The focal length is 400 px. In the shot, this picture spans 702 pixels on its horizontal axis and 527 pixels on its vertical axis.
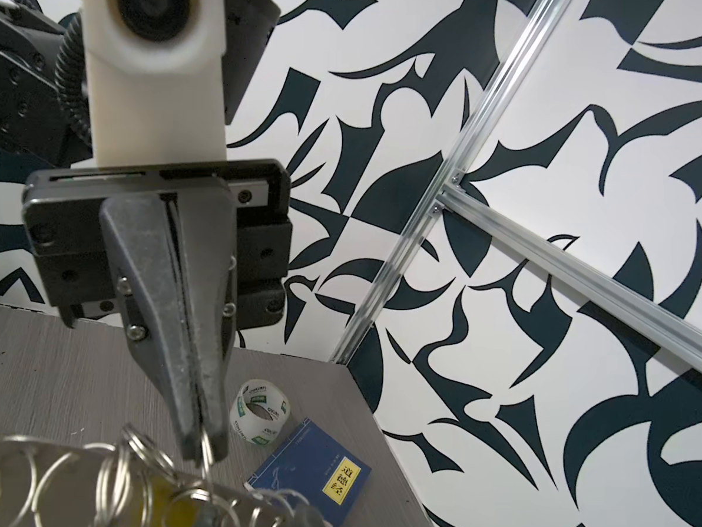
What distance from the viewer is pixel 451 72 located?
756 millimetres

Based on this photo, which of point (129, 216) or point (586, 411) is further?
point (586, 411)

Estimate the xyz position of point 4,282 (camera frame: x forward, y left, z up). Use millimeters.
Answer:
(566, 593, -26)

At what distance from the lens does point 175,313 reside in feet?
0.34

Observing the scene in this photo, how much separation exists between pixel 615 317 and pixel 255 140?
1.812 feet

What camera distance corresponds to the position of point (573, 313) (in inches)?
24.41

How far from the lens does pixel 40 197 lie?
4.40 inches

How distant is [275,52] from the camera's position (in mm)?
612

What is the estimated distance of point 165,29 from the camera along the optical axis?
0.10 metres

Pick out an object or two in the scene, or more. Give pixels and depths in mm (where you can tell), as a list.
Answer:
- desk [39,369]: 467 mm
- keyring [63,497]
- blue book [308,472]: 571 mm
- tape roll [258,415]

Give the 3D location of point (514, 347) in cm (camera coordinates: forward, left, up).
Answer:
(66.8, -23.7, -12.4)

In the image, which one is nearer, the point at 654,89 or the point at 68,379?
the point at 68,379

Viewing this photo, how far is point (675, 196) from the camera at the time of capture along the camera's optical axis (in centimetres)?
57.1

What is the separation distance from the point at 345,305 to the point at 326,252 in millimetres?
145

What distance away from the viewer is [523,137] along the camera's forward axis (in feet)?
2.46

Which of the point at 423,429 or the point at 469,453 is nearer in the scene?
the point at 469,453

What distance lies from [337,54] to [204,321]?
2.081 feet

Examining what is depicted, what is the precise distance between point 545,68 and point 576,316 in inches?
15.21
